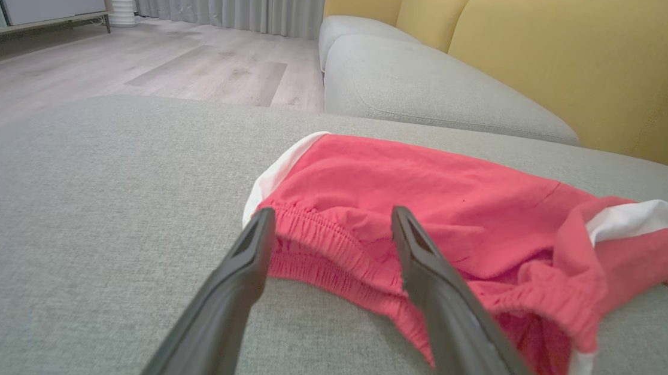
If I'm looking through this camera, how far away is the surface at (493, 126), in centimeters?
roughly 61.7 centimeters

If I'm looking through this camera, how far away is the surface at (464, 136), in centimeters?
roughly 40.1 centimeters

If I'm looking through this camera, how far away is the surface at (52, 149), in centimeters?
roughly 25.0 centimeters

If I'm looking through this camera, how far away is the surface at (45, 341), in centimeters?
roughly 12.6 centimeters

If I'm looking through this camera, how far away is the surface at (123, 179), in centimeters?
roughly 22.1 centimeters

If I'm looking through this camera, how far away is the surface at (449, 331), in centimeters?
roughly 6.5 centimeters

